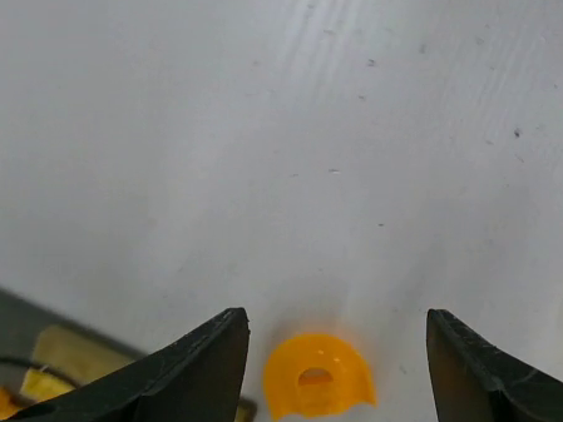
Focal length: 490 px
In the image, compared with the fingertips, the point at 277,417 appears lower.
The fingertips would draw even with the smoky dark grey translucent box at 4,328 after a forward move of 1.5 in.
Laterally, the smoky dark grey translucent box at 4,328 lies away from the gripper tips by 6.0 in left.
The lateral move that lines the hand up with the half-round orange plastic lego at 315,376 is 0.4 in left.
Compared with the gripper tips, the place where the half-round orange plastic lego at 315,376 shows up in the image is lower.
